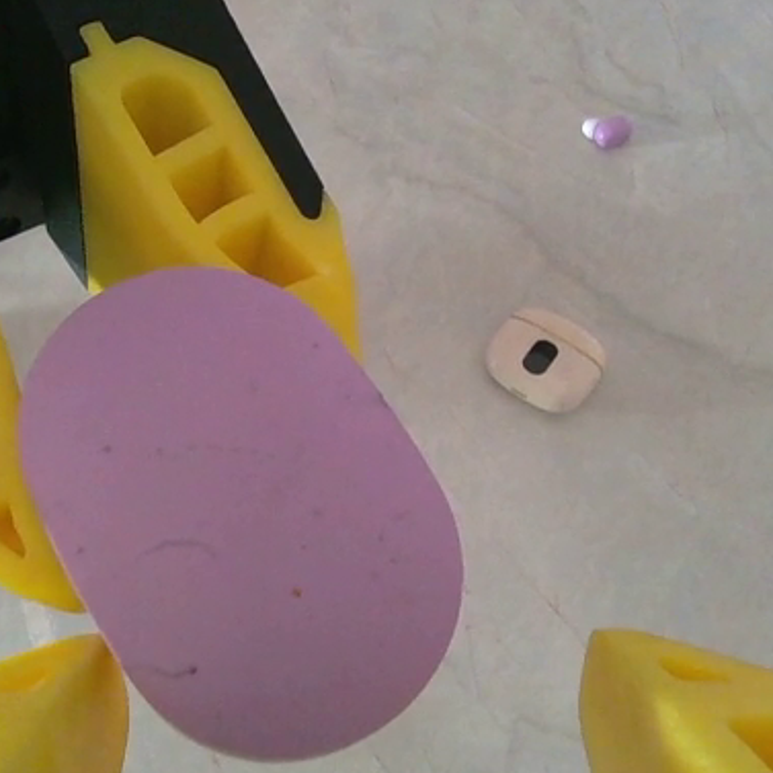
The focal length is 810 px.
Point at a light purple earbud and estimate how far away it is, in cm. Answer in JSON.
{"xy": [607, 132], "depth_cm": 46.1}
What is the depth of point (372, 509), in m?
0.088
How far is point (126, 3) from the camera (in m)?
0.111
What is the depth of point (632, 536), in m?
0.365
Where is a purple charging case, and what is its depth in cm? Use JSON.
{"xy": [238, 513], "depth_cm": 8.7}
